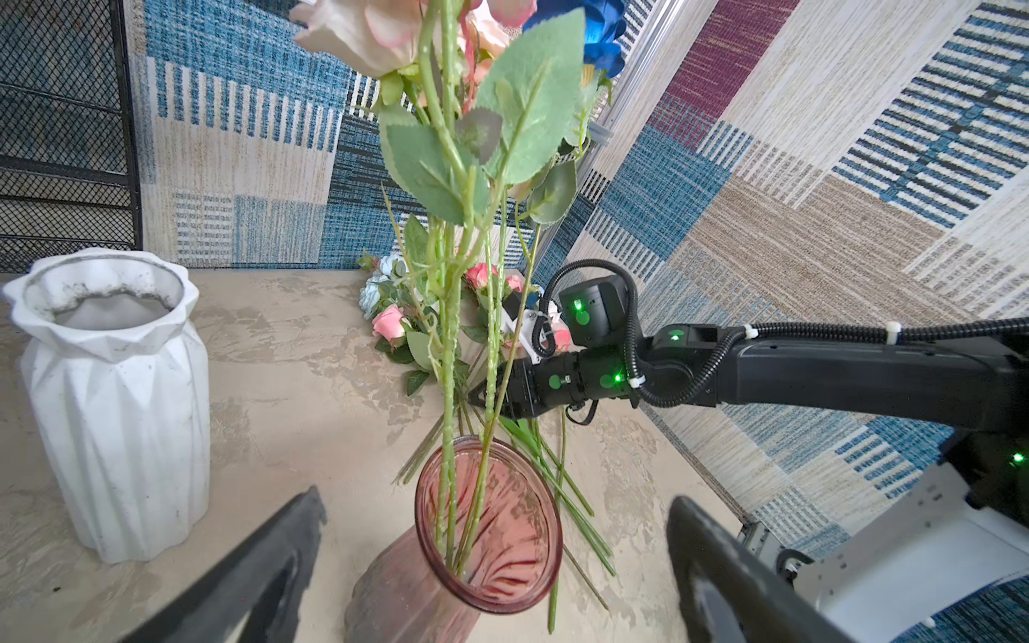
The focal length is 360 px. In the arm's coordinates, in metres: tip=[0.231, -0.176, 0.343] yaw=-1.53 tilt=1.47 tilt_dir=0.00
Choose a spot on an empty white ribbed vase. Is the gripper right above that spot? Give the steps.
Empty white ribbed vase: pixel (117, 401)
Where the gripper would land: below the image
Offset right in the image ~ -0.164 m
Offset up in the image ~ 0.092 m
Image right, in the arm's axes = (cos(yaw), sin(yaw)) = (cos(-1.53), sin(-1.53)) = (0.041, -0.999)
Image up, in the arm's axes = (-sin(yaw), cos(yaw)) = (0.999, 0.041)
Move = offset right * image right + offset up * image up = -0.164 * (0.041, -0.999) + 0.092 * (0.999, 0.041) = (0.085, 0.168) m
New position = tip + move = (0.231, -0.176) + (0.085, 0.168) = (0.316, -0.008) m
Distance to move = sqrt(0.085**2 + 0.168**2) = 0.188 m
Lined up (within 0.02 m)? 0.188 >= 0.02, so no
